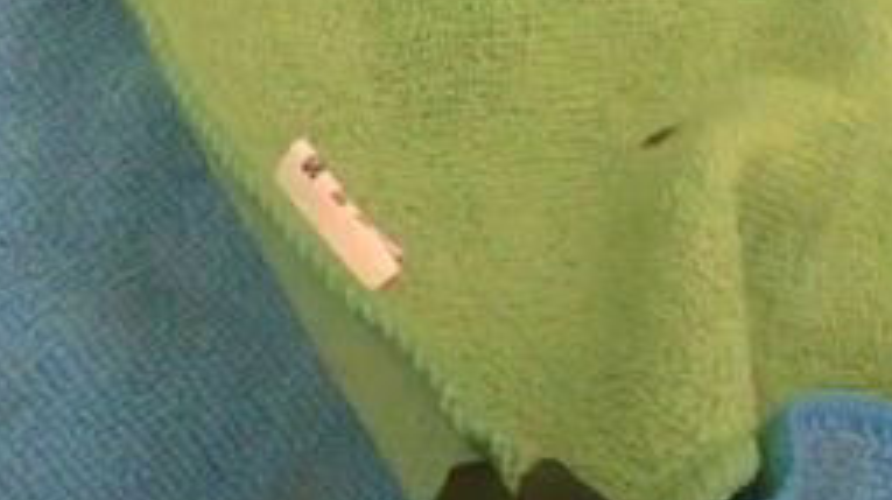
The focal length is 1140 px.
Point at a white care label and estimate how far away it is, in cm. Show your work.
Position in the image: (355, 239)
Endpoints: (284, 155), (391, 280)
Span in the image = √((391 − 284)² + (280 − 155)²) = 165 px
Physical span ≈ 2.5 cm
Depth = focal length × physical span ÷ span in the image = 1140 × 2.5 ÷ 165 = 17.3 cm
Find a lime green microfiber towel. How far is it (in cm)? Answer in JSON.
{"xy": [858, 29], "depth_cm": 21.4}
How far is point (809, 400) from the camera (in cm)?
17.7
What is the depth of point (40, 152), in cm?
16.4
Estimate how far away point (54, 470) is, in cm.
15.4
